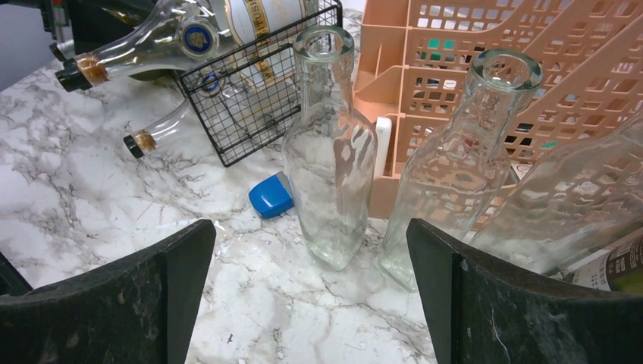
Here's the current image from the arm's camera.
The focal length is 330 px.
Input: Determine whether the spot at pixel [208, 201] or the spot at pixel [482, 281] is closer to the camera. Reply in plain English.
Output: The spot at pixel [482, 281], it seems.
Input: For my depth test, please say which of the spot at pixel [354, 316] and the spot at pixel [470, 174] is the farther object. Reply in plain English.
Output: The spot at pixel [354, 316], it's more distant.
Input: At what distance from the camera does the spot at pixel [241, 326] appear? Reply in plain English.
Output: About 33.3cm from the camera.
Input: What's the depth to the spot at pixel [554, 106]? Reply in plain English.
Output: Its depth is about 30.5cm.
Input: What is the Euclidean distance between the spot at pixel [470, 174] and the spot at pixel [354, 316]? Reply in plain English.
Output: It comes to 21.1cm.
